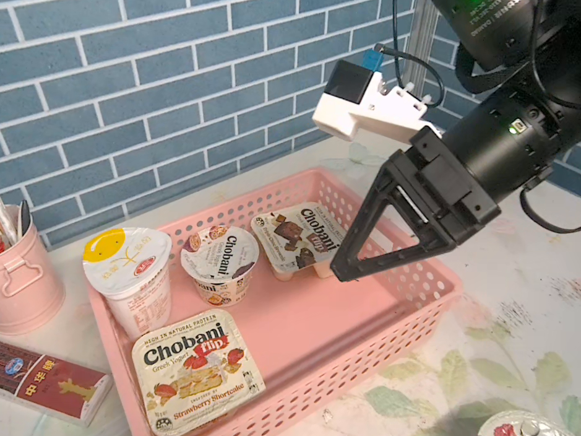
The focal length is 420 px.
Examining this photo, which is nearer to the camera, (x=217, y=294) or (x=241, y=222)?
(x=217, y=294)

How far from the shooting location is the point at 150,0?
0.525 meters

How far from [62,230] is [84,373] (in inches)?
10.37

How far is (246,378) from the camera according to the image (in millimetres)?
395

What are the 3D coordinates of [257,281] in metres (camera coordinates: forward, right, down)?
(0.536, -0.045, 0.078)

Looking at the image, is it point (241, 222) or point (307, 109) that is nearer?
point (241, 222)

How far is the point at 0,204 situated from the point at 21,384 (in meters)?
0.190

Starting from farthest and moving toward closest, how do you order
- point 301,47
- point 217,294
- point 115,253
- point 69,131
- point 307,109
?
point 307,109, point 301,47, point 69,131, point 217,294, point 115,253

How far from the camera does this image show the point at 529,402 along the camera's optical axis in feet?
1.439

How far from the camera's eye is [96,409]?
409mm

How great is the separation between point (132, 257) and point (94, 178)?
0.766 ft

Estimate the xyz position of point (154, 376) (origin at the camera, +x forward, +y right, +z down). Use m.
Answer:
(0.394, -0.133, 0.144)

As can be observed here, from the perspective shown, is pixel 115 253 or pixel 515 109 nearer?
pixel 515 109

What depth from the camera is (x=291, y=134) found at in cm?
78.7

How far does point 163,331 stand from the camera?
1.400 feet

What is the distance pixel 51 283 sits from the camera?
0.481m

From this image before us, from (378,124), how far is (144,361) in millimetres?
303

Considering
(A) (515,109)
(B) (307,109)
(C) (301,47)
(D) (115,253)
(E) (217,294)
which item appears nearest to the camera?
(A) (515,109)

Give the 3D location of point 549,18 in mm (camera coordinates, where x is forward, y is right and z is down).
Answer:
(240, 141, -102)

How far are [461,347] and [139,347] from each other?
1.146 feet

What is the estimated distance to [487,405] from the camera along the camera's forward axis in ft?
1.423

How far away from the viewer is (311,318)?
0.497 metres

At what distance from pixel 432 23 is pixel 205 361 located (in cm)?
71.3
